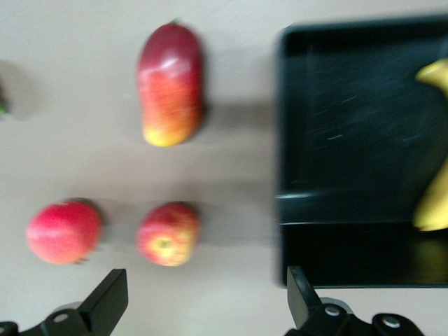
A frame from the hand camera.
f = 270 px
The width across the yellow-patched apple seen at (168,234) works out to 2.6 in.
